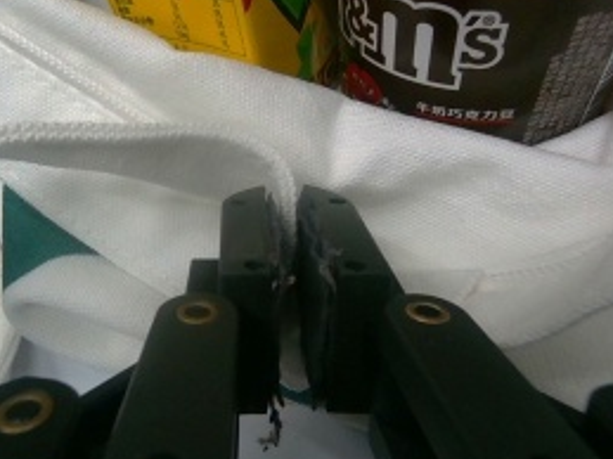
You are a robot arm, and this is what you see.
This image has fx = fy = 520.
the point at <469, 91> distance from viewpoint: 11.0 centimetres
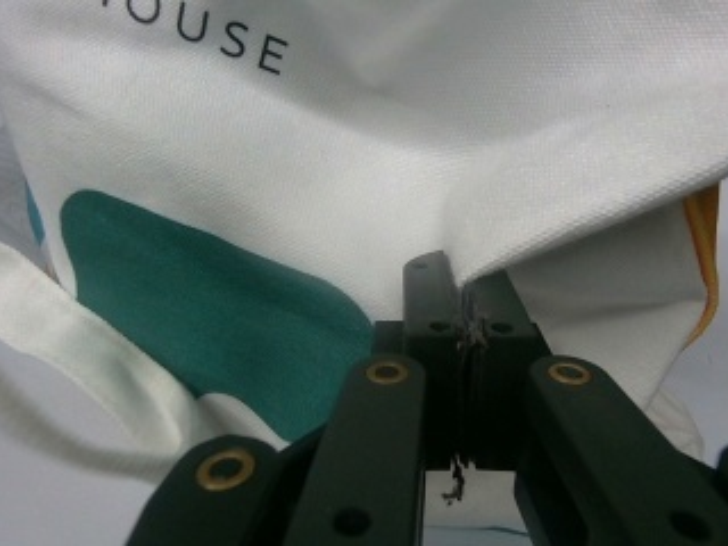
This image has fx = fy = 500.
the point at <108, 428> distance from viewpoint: 26.2 centimetres
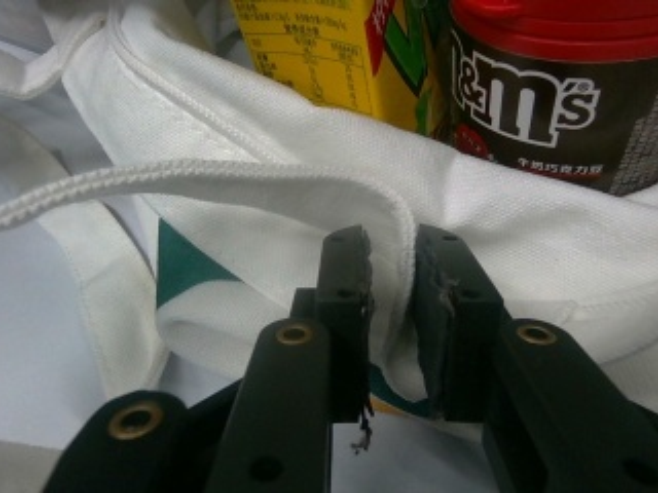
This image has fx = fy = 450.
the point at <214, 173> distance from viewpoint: 7.8 centimetres
